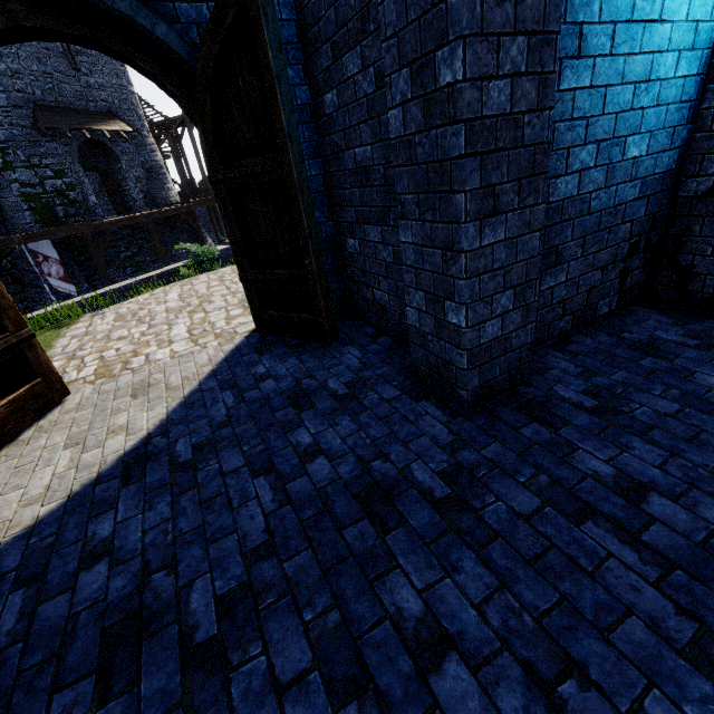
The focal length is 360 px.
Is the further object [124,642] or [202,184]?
[202,184]

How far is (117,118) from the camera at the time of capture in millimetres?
21875

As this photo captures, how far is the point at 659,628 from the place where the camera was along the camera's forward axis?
1534 mm

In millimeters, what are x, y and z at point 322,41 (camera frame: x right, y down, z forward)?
(-338, -3128, 3543)

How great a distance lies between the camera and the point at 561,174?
2.96 m

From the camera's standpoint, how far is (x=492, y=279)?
2.60 m

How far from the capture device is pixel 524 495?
2.20m

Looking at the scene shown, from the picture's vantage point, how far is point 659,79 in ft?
10.2

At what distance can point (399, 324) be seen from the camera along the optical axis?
13.5ft

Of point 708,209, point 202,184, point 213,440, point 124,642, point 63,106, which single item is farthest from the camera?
point 202,184

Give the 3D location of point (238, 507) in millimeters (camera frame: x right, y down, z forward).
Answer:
(-821, 1037, 2467)

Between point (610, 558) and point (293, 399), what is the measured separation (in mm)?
2651

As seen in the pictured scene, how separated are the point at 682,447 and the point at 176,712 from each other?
3.15 metres

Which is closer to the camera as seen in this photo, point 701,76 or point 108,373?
point 701,76

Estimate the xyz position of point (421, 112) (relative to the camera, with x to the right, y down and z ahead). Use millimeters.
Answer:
(414, -1581, 2305)

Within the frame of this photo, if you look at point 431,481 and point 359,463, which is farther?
point 359,463

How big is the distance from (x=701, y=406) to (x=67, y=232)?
22309 mm

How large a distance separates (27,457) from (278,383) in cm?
241

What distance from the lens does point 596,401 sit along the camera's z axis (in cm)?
286

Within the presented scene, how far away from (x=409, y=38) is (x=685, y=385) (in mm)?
3245

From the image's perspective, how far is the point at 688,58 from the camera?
318cm

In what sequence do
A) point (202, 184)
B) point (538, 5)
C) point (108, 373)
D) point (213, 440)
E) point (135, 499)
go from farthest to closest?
point (202, 184)
point (108, 373)
point (213, 440)
point (135, 499)
point (538, 5)

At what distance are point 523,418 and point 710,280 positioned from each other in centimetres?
278
